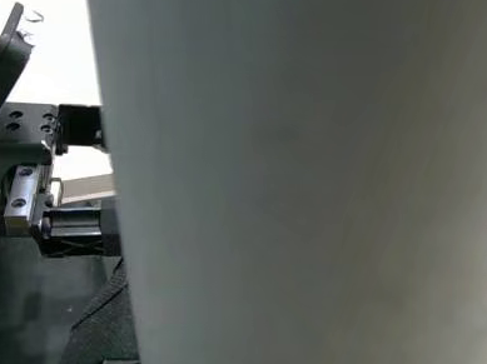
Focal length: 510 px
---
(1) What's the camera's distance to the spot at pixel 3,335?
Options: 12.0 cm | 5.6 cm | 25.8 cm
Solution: 25.8 cm
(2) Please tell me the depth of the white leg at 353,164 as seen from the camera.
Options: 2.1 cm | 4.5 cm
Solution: 4.5 cm
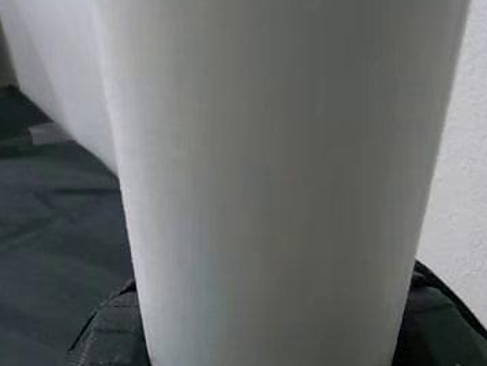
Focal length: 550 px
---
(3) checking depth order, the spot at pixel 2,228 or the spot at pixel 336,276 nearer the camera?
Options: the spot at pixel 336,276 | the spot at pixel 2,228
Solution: the spot at pixel 336,276
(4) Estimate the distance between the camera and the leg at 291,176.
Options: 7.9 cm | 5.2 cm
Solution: 5.2 cm
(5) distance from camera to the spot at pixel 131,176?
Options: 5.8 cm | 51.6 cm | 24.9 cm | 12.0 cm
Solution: 5.8 cm
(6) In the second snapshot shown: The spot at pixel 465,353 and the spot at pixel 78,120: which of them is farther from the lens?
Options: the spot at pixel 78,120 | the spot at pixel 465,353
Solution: the spot at pixel 78,120
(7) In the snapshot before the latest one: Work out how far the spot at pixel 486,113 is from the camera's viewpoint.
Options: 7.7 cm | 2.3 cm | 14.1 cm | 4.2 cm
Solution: 4.2 cm
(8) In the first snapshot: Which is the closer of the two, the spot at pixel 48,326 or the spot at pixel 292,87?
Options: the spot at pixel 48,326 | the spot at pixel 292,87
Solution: the spot at pixel 292,87
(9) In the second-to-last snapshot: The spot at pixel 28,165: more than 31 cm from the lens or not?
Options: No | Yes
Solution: No
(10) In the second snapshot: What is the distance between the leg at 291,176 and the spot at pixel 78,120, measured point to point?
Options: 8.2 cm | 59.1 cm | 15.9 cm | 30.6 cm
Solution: 59.1 cm
